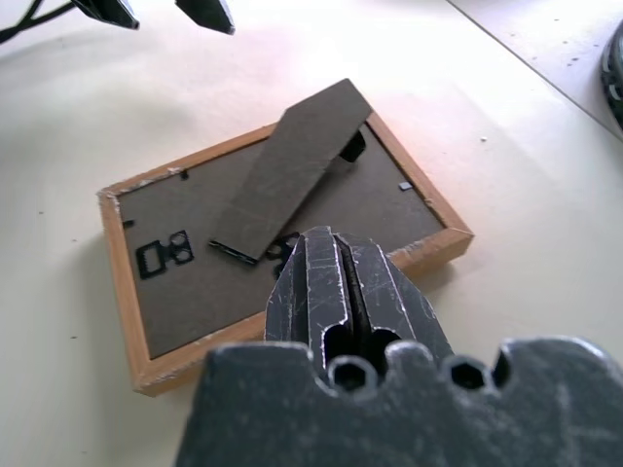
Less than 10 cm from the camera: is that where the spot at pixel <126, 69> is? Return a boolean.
false
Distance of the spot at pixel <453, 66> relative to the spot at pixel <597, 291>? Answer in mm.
Just about 182 mm.
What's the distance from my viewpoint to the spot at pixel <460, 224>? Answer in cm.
Roughly 17.5 cm from the viewpoint.
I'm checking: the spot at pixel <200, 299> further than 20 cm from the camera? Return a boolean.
false
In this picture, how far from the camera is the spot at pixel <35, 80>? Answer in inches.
Close to 12.5 in.
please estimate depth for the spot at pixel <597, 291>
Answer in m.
I'd say 0.177 m.
